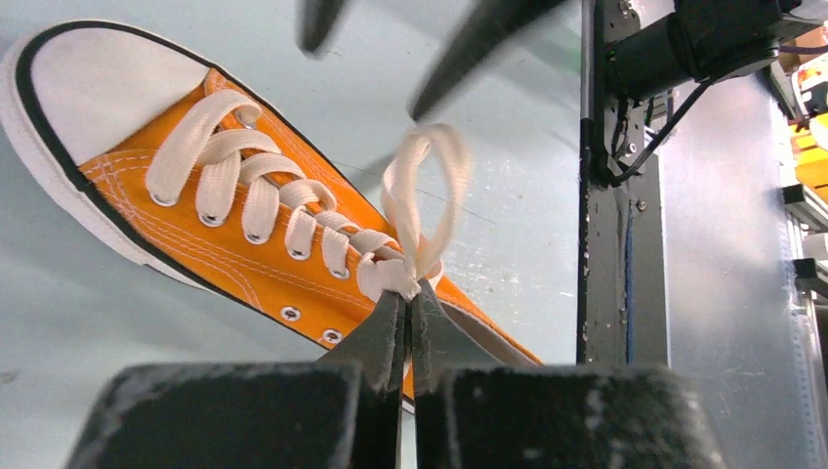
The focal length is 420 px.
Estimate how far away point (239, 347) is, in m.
0.193
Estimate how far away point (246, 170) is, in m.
0.158
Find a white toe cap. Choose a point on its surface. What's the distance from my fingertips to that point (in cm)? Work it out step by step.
Where the fingertips would meet: at (409, 285), depth ≈ 14.9 cm
White toe cap: at (110, 77), depth ≈ 14.6 cm
Ahead = object depth - fingertip depth = 14.6 - 14.9 = -0.3 cm
Right of the fingertips ≈ -10.5 cm
Down from the fingertips ≈ -7.3 cm
Straight-line distance = √(ahead² + right² + down²) = √((-0.3)² + (-10.5)² + (-7.3)²) = 12.8 cm
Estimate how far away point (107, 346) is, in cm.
16.6
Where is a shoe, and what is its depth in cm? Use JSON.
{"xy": [185, 173], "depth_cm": 14.1}
